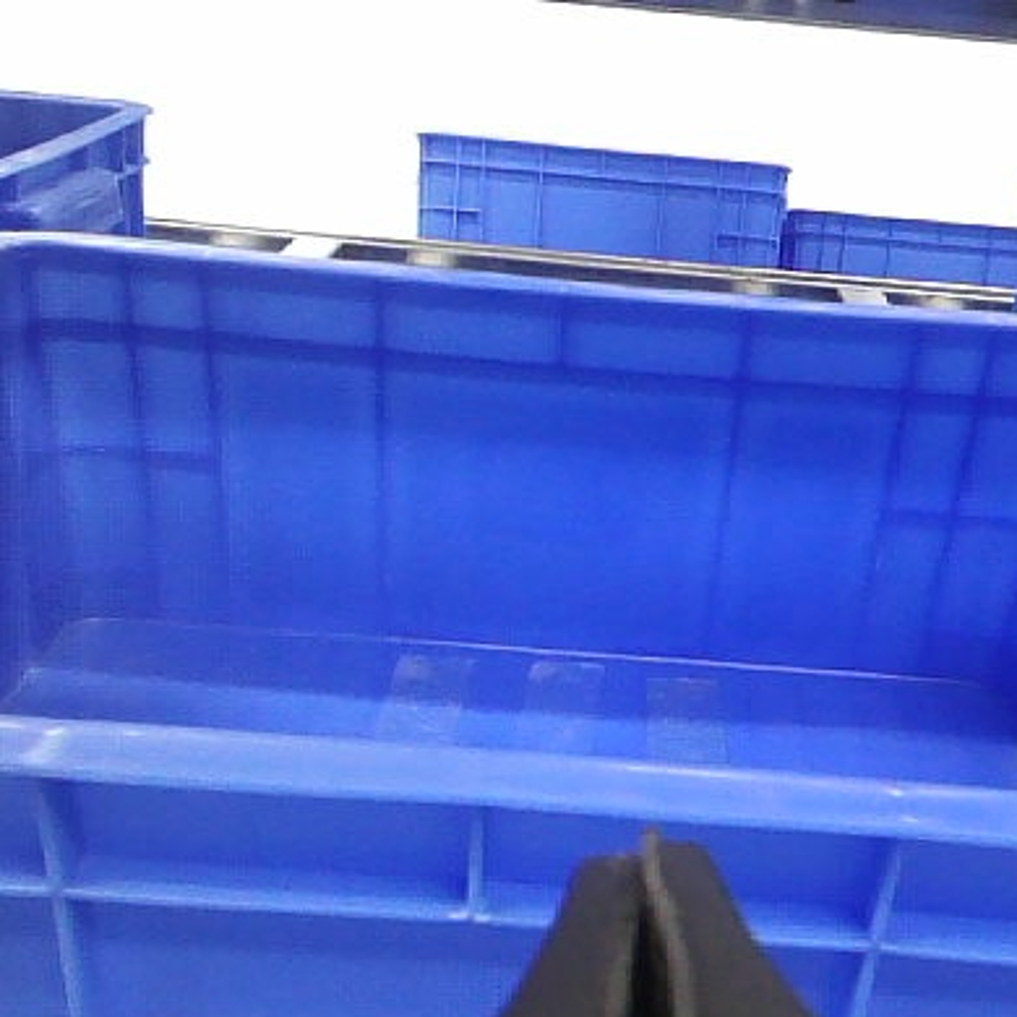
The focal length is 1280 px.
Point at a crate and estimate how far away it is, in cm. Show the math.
Location: (483, 189)
Opposite edges: (421, 185), (780, 217)
Apparent size = √((780 - 421)² + (217 - 185)²) = 360 px
Real size ≈ 43.1 cm
Distance from the camera = focal length · real size / apparent size = 1280 · 43.1 / 360 = 153.2 cm
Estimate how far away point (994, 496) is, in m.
0.515
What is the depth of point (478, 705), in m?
0.514
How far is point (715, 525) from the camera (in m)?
0.520
